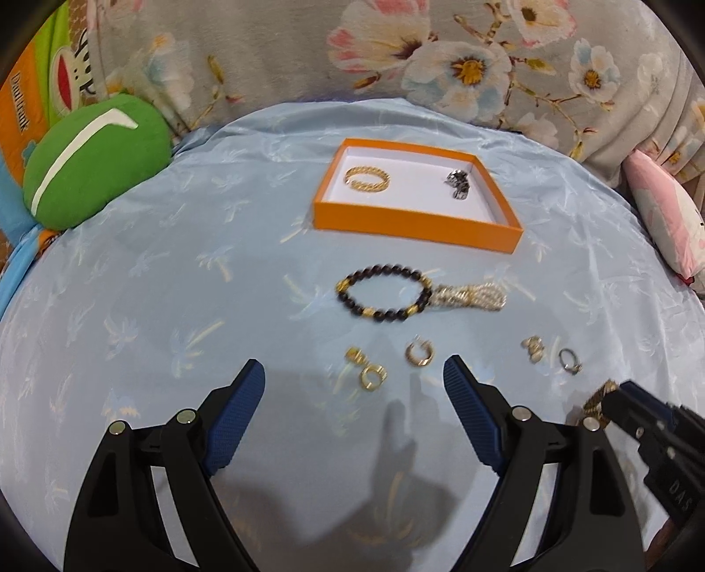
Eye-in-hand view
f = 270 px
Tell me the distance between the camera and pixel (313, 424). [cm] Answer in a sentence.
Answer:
The photo places pixel (313, 424) at a depth of 13.6 centimetres.
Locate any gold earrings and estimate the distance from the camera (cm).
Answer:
(370, 374), 15.8 centimetres
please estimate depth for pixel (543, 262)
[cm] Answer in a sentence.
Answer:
The camera is separated from pixel (543, 262) by 24.0 centimetres.
